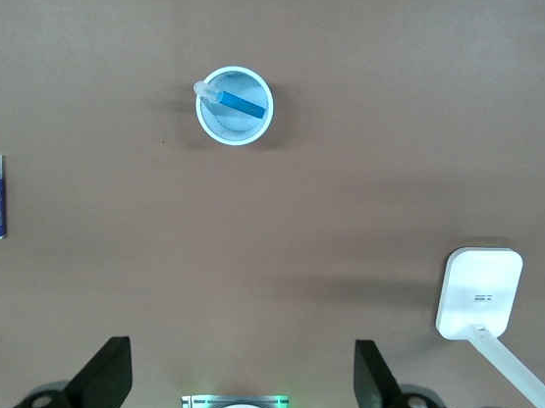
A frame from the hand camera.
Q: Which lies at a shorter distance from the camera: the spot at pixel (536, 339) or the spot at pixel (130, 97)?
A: The spot at pixel (130, 97)
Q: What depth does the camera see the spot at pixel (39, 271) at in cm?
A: ~60.4 centimetres
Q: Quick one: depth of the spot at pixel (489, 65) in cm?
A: ~53.3 centimetres
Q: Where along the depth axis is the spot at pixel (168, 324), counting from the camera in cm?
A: ~64.0 centimetres
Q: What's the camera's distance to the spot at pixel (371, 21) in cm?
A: ~51.2 centimetres
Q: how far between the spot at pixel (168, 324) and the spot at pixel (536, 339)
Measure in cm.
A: ~65.3 centimetres
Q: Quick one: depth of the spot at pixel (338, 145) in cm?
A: ~56.0 centimetres
